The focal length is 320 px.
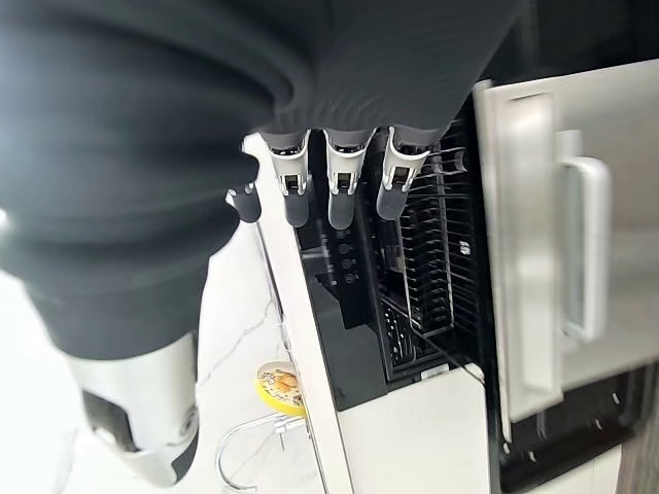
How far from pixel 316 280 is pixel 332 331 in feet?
0.313

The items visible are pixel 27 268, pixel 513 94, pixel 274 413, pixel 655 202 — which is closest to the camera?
pixel 27 268

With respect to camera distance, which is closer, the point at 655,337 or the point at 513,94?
the point at 513,94

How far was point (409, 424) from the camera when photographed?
634mm

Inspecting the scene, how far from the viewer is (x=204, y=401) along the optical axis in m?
1.080

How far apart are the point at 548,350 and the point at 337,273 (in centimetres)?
28.6

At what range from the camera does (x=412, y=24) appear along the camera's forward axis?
5.8 cm

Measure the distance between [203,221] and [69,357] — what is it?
0.038m

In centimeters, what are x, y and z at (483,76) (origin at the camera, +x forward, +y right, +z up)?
(24.5, 12.8, 14.3)

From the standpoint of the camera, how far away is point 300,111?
73mm

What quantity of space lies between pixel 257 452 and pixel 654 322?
3.881ft

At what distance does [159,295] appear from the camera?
0.060m

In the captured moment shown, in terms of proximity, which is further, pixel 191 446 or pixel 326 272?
pixel 326 272

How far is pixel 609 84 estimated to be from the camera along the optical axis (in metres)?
0.265

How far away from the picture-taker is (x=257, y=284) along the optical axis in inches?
40.73

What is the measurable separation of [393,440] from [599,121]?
1.939ft

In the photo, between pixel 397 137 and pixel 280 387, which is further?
pixel 280 387

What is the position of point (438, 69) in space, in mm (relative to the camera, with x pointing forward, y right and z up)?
(67, 26, 40)

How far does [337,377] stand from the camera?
0.560m

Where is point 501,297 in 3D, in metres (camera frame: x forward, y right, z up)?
(0.281, 0.162, -0.028)

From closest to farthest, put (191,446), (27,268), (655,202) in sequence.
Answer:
(27,268), (191,446), (655,202)

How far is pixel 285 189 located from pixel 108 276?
117 millimetres

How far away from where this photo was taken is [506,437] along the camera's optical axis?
34.0 centimetres
